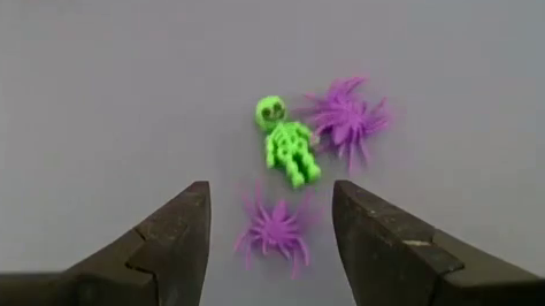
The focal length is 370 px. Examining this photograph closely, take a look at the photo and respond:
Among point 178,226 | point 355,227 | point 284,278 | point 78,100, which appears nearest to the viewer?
point 178,226

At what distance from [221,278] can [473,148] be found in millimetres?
104

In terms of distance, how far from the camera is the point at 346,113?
143 mm

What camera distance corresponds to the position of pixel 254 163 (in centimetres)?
14.5

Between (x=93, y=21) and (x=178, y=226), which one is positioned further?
(x=93, y=21)

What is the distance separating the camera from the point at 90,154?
0.484 feet

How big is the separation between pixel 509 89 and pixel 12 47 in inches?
8.48

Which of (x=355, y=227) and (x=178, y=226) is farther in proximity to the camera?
(x=355, y=227)

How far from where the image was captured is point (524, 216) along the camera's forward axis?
138 mm

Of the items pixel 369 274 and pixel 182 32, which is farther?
pixel 182 32

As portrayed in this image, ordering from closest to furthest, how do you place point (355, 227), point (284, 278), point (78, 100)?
point (355, 227) < point (284, 278) < point (78, 100)

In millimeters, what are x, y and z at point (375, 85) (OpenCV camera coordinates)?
(41, -27, 154)

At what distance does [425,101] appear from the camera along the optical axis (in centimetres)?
15.1

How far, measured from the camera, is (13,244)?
138mm

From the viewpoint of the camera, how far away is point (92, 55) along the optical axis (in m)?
0.161

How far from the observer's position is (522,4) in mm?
163

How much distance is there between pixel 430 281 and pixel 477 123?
0.331 ft

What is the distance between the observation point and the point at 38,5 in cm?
17.0

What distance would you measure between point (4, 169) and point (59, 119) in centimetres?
3.0

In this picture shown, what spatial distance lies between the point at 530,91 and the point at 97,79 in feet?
0.578

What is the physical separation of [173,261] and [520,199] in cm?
12.9

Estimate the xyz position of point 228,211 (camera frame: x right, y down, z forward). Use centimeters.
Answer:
(-1.7, 2.1, 14.0)

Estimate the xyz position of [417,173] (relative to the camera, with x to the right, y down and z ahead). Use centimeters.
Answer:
(5.3, 0.7, 14.3)
